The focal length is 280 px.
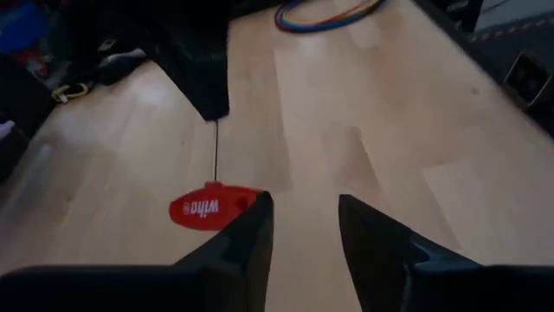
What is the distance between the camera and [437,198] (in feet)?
0.816

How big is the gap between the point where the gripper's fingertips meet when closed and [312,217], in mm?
166

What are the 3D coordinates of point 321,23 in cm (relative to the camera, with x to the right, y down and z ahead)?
(7.4, -23.3, 48.3)

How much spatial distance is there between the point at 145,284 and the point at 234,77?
45.6cm

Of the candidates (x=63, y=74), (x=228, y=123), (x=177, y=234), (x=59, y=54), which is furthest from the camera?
(x=63, y=74)

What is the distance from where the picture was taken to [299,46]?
468mm

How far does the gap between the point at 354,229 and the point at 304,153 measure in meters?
0.237

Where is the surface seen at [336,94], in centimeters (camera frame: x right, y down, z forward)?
(7.6, -8.5, 37.1)

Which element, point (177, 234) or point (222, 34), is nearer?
point (222, 34)

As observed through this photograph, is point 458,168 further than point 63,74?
No

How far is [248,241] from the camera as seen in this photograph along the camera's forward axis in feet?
0.221

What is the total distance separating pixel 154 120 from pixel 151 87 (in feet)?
0.355

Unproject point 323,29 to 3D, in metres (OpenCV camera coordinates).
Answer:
(0.076, -0.221, 0.478)

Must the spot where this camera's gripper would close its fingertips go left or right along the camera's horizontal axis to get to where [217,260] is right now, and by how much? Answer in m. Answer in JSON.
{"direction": "left", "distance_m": 0.023}

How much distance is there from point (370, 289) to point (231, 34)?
57.9 cm

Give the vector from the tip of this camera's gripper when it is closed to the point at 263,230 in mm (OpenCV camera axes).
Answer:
(-14, 1, -32)

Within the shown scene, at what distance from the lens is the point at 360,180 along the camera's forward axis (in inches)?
11.08

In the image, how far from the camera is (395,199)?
0.849ft

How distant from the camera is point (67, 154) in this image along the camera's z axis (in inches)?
17.77

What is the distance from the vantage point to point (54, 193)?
1.306 ft

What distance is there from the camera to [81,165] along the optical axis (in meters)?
0.422

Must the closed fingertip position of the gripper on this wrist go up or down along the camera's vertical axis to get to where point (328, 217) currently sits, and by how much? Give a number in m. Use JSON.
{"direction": "down", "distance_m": 0.036}

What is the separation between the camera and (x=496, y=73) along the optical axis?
0.317 m

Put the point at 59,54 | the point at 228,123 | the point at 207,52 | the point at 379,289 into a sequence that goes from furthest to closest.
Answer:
1. the point at 228,123
2. the point at 59,54
3. the point at 207,52
4. the point at 379,289

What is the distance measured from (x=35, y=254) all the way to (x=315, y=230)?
0.340m

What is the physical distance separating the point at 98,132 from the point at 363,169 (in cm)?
43.6

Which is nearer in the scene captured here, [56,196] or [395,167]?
[395,167]
